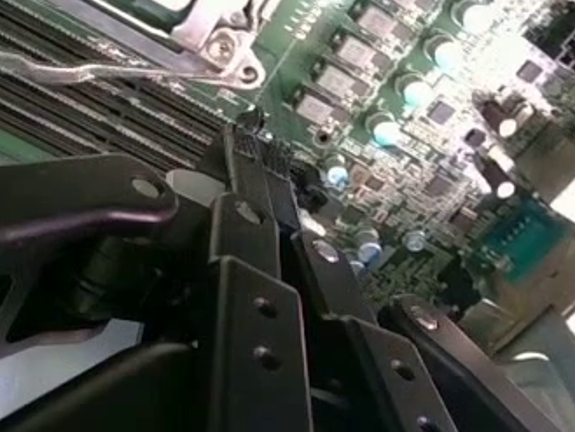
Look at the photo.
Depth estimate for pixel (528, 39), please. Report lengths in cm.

About 21.5 centimeters

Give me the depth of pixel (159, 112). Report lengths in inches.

About 8.3 inches

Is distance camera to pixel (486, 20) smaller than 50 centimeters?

Yes

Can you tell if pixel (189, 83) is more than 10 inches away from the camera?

No

